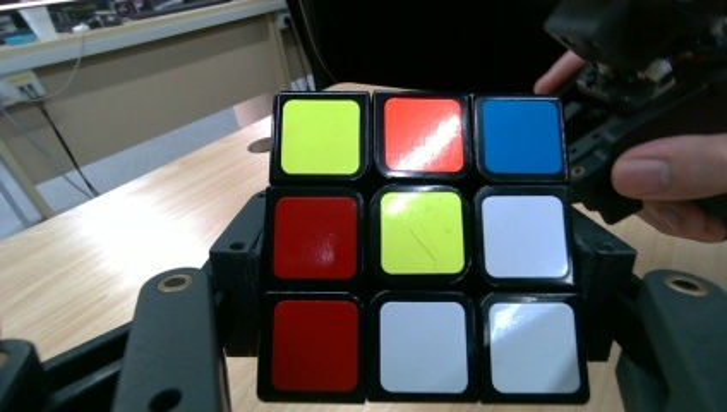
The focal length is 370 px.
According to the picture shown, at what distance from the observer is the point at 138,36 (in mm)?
1354

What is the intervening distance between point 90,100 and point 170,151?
0.66 meters

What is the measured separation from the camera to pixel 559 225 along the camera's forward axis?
75 mm

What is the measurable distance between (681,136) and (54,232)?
0.49 m

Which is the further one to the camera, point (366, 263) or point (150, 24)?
point (150, 24)

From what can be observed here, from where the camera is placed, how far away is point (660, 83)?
0.483 feet

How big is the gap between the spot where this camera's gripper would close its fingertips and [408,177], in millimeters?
33

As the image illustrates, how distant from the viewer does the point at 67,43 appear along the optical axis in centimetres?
121.4

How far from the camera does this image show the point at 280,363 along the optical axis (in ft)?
0.24

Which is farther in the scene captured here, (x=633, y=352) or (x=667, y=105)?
(x=667, y=105)

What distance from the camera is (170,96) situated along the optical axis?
1.51 m

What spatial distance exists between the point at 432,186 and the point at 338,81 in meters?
1.51

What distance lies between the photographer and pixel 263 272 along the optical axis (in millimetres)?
76

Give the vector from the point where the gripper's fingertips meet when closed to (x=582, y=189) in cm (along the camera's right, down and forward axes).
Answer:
(8.0, -0.9, 4.1)

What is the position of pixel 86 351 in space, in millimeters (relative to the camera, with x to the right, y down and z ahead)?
(-49, 25, 65)

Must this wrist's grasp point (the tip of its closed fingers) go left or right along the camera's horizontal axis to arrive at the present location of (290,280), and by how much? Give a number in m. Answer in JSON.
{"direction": "left", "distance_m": 0.025}

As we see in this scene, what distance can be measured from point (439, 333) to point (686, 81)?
0.483ft

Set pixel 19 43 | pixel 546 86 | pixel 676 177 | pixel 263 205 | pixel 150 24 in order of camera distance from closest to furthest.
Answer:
pixel 263 205 < pixel 676 177 < pixel 546 86 < pixel 19 43 < pixel 150 24

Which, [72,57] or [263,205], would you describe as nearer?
[263,205]

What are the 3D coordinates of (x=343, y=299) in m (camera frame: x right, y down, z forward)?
(-0.004, 0.019, 0.075)

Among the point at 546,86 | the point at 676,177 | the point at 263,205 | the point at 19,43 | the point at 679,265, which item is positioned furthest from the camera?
the point at 19,43

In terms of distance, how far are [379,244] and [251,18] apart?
75.08 inches

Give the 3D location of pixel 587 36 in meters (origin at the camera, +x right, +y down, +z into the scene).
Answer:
(0.094, -0.071, 0.155)

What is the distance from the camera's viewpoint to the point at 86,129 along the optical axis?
4.330 feet

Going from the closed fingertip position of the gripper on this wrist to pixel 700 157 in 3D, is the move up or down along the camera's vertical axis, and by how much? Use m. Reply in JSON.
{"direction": "up", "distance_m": 0.019}

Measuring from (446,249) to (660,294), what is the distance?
0.121ft

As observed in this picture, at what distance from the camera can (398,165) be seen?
8.0cm
